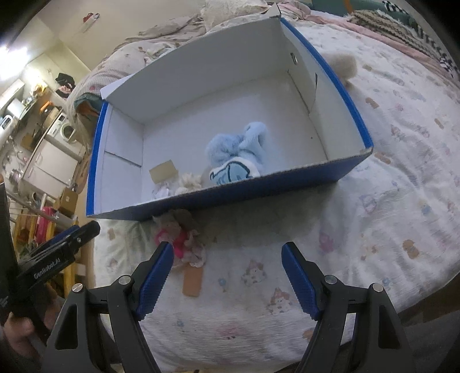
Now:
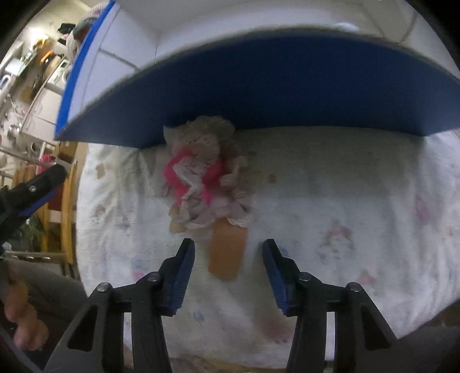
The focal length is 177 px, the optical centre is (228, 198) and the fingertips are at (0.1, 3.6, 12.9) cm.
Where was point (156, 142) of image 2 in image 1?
[149, 218]
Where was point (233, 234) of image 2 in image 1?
[194, 271]
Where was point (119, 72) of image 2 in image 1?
[120, 168]
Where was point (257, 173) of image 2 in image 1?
[206, 236]
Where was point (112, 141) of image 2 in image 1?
[123, 219]
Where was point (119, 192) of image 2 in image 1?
[127, 250]
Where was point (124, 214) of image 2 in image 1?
[132, 264]
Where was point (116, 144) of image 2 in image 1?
[123, 219]
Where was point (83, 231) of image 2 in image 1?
[100, 276]
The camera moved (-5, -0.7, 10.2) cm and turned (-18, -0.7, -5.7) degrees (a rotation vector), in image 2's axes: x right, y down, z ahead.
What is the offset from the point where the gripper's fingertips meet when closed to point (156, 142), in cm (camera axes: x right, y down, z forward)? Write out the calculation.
Same point in image 1: (149, 218)
Lens distortion: too large to triangulate
Depth by eye ≈ 16.7 cm
Right of the camera ≈ -7.6 cm
Down from the camera ≈ -5.9 cm
From the fingertips = (right, down, depth) − fingertips = (-7.6, -5.9, 16.7) − (0.1, 3.6, 12.9) = (-7.7, -9.5, 3.8) cm
Would closing now pinch that exact spot? no
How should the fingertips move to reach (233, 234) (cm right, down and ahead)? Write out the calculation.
Same point in image 1: (194, 271)
Lens distortion: too large to triangulate
Depth by eye ≈ 13.0 cm
Right of the camera = (x − centre x) × depth ÷ focal length = (233 − 228) × 13.0 ÷ 177 = 0.4 cm
Down from the camera = (y − centre y) × depth ÷ focal length = (234 − 198) × 13.0 ÷ 177 = 2.6 cm
From the fingertips = (right, down, depth) − fingertips = (0.4, 2.6, 13.0) − (0.1, 3.6, 12.9) = (0.3, -1.0, 0.1) cm
Would closing now pinch that exact spot? yes
